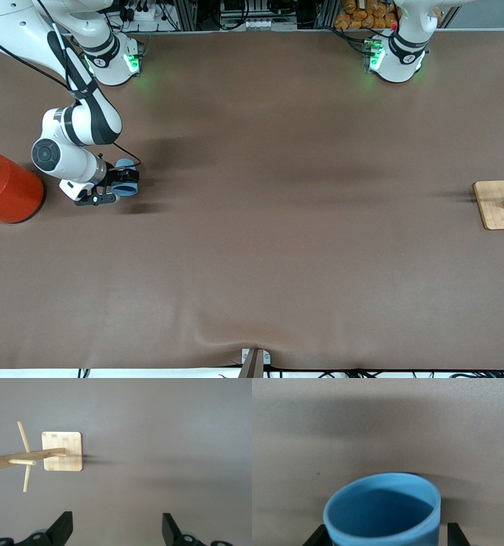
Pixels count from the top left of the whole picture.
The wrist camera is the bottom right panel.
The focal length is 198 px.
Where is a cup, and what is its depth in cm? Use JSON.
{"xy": [384, 529], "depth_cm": 17.8}
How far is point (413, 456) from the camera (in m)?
0.16
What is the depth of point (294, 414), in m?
0.16
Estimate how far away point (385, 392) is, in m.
0.15
